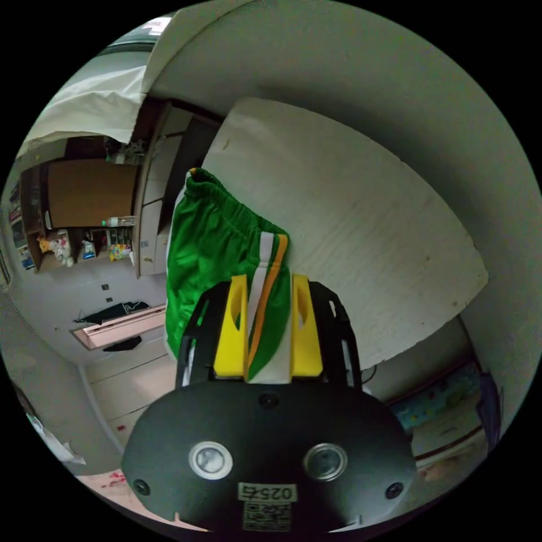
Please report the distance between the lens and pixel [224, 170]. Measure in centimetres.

21.9 cm

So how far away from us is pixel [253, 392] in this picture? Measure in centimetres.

4.6 cm

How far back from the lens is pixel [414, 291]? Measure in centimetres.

10.6 cm

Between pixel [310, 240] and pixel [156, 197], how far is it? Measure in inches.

41.5 in

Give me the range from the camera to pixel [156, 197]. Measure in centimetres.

75.2 cm

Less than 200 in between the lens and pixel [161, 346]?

Yes

